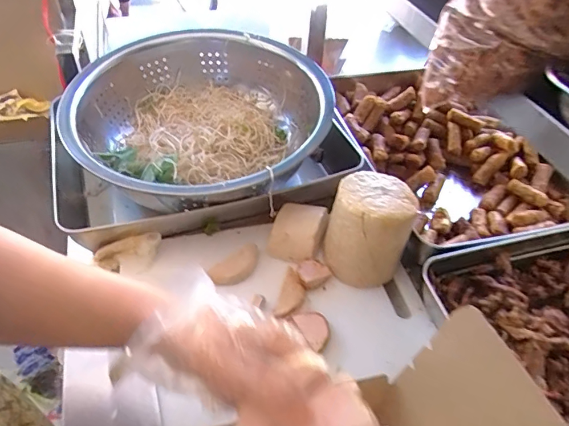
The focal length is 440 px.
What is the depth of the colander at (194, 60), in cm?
65.5
